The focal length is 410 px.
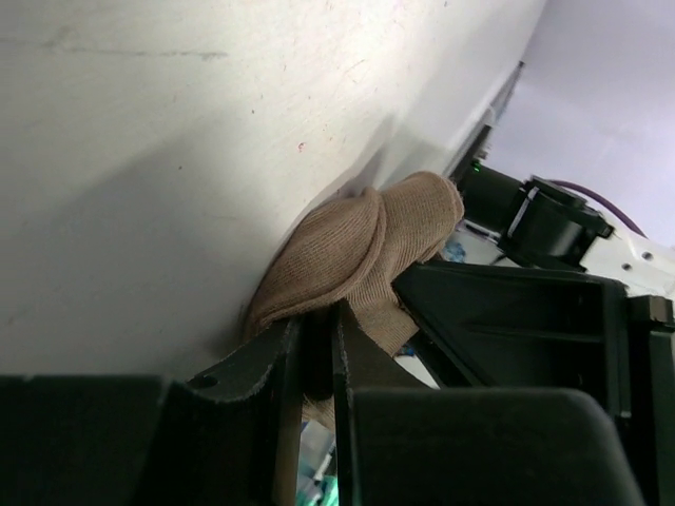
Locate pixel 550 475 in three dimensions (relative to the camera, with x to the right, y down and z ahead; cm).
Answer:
(1.6, 1.6, 3.0)

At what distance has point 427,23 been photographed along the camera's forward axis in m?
0.15

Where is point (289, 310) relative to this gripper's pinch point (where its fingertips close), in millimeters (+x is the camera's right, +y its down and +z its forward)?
(-8, -2, -28)

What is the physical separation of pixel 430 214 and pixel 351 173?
0.107ft

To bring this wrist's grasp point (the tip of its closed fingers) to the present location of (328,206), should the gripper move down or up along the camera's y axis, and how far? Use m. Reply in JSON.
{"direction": "up", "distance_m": 0.035}

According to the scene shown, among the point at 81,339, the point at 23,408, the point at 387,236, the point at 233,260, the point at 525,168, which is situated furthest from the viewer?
the point at 525,168

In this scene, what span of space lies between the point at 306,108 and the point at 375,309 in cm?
7.7

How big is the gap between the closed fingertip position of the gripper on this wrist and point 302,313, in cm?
2.5

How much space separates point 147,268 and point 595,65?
69.7 centimetres

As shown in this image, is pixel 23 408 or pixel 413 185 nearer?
pixel 23 408

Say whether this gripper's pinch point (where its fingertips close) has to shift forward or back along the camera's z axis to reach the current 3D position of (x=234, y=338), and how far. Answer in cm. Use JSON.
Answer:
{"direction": "back", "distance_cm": 2.2}

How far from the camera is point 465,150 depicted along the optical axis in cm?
45.6

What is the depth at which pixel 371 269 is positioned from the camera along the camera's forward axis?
0.474ft

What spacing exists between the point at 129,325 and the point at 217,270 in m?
0.03

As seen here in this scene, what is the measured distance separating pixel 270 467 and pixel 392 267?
0.285 ft

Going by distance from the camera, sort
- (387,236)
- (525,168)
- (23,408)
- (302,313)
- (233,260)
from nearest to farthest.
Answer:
(23,408), (233,260), (302,313), (387,236), (525,168)

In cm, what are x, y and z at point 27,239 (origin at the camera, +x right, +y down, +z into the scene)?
(-4.0, -0.2, 5.2)

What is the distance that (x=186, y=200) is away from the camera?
7.7cm

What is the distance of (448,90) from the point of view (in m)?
0.24

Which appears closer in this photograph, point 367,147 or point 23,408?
point 23,408

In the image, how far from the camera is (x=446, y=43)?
0.624 ft

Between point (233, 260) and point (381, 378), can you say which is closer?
point (381, 378)

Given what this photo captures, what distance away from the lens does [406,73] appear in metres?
0.16

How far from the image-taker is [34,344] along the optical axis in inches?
2.39

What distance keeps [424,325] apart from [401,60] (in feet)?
0.32

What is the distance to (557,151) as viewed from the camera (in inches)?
26.68

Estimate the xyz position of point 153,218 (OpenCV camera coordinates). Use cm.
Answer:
(-3.2, -0.6, 7.1)
